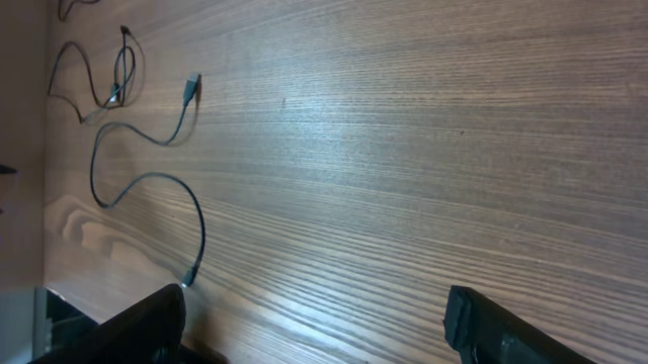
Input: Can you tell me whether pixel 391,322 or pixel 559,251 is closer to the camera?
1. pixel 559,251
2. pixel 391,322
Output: 1.
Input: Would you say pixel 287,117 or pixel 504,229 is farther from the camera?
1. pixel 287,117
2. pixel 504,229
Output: 1.
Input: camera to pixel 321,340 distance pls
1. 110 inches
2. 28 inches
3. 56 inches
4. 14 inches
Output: 4.
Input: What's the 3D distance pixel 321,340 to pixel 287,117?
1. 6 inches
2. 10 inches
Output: 2.
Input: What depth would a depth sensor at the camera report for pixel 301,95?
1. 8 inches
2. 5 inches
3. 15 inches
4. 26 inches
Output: 3.
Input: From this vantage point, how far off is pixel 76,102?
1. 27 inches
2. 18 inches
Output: 1.
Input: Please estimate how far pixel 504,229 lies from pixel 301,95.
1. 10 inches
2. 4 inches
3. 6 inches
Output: 1.
